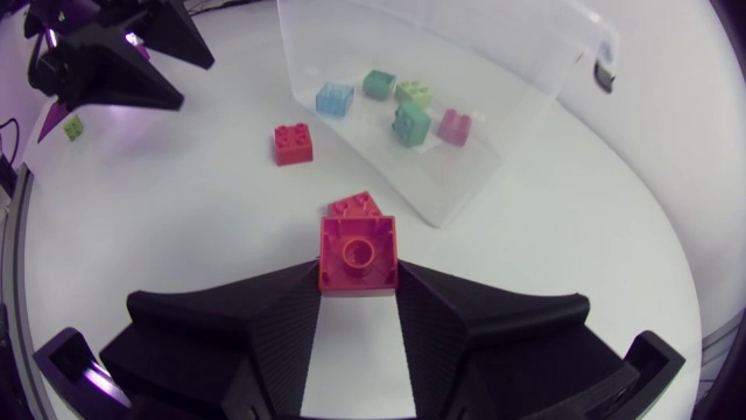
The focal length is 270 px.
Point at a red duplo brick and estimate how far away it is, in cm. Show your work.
Location: (294, 149)
Endpoints: (274, 146), (310, 141)
Size in the image = sqrt((310 - 274)**2 + (146 - 141)**2) = 36 px
Physical size ~ 3.1 cm
Distance from the camera = focal length * physical size / size in the image = 270 * 3.1 / 36 = 23.2 cm
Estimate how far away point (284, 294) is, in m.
0.060
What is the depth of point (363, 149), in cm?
23.8
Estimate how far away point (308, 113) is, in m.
0.274
